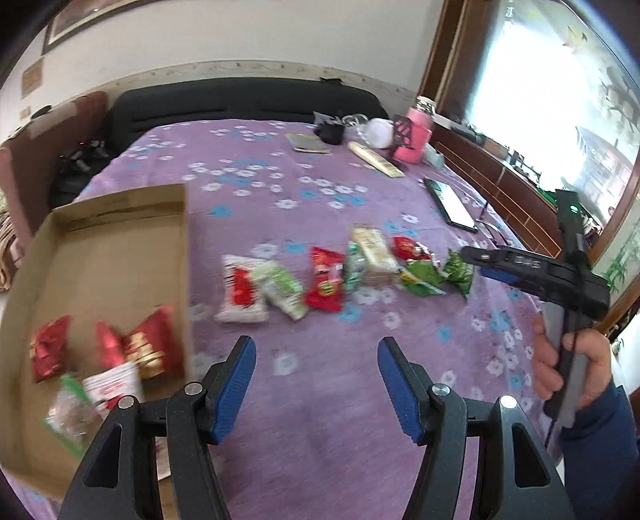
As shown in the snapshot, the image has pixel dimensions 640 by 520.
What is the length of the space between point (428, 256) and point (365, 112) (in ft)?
5.092

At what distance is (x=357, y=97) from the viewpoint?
1312 mm

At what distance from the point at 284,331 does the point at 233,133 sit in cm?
52.1

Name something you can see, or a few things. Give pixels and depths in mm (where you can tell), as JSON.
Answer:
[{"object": "cardboard box", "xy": [120, 255], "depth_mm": 195}, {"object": "clear bag", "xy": [68, 416]}, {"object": "white-and-red pack", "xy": [113, 389]}, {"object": "blue sleeve", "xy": [600, 437]}]

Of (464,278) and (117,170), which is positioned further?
(117,170)

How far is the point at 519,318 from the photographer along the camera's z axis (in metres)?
0.251

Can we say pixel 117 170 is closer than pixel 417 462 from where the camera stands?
No

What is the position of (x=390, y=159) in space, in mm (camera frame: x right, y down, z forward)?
(183, -287, 535)

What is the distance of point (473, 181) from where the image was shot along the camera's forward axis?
99.7cm

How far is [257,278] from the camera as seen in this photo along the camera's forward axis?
0.195 metres

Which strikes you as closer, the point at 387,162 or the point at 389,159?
the point at 387,162

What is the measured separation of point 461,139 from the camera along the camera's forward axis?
1.031 meters

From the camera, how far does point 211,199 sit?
0.956 ft

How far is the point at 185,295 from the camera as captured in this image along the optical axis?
0.151 metres

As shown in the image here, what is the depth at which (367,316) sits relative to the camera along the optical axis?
0.216 m

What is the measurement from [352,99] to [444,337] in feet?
5.428

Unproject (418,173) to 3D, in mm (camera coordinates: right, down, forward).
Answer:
(244, -243, 512)

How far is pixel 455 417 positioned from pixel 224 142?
56.2 centimetres
